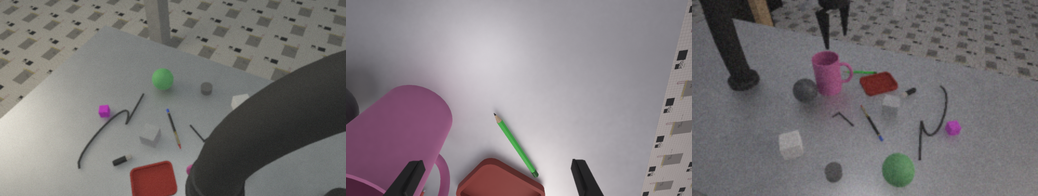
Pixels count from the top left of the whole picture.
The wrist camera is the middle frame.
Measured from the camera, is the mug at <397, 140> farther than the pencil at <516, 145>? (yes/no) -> no
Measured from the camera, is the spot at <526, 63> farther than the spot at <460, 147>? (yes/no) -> no
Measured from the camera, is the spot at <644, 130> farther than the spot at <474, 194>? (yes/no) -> no
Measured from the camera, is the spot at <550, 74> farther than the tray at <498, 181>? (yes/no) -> no
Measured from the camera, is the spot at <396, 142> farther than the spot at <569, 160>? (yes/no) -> no
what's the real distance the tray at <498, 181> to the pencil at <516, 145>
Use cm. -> Estimated: 7.2 cm.
